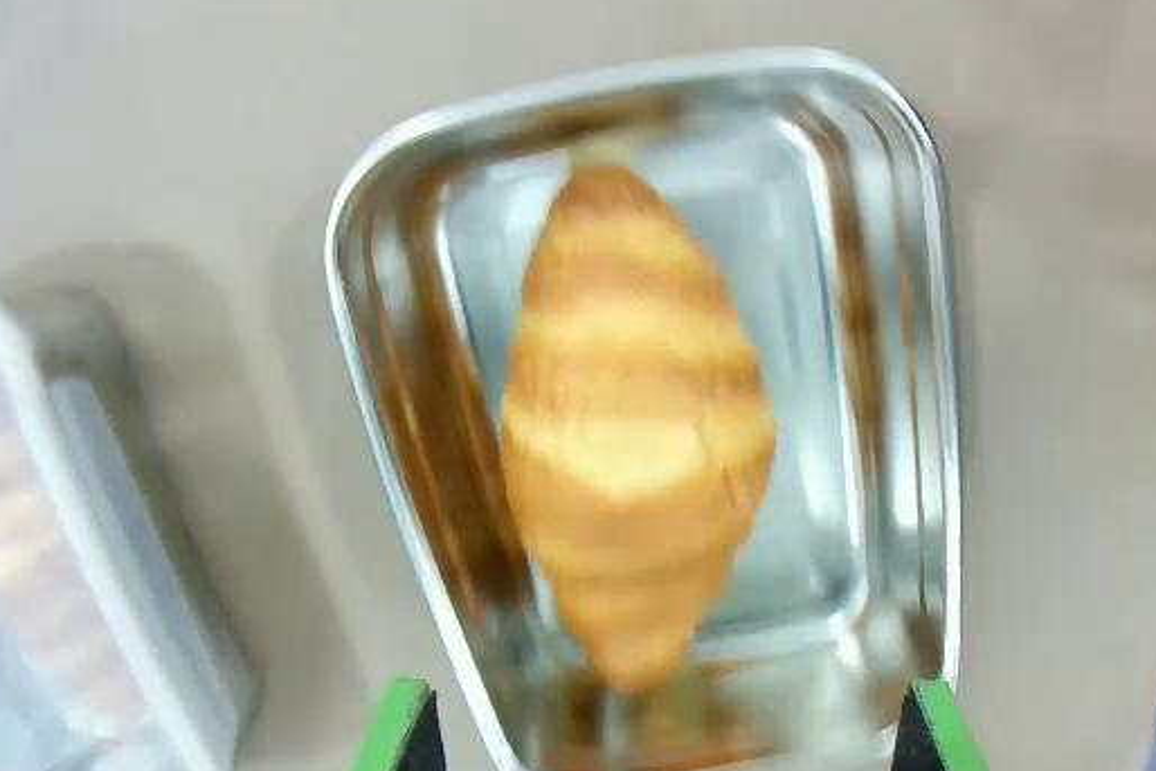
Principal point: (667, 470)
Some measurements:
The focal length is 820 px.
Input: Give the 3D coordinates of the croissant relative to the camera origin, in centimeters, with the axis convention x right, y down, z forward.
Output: (-0.7, -0.4, 18.0)
